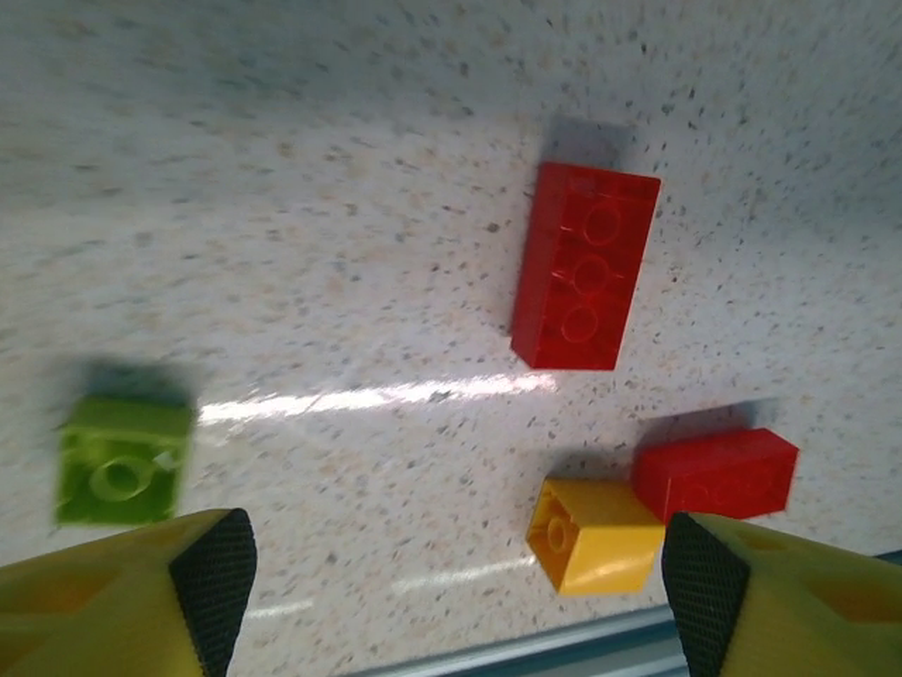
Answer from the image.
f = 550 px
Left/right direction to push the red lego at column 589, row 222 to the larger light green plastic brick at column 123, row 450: left.
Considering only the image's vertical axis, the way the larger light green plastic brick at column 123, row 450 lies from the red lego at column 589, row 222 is down.
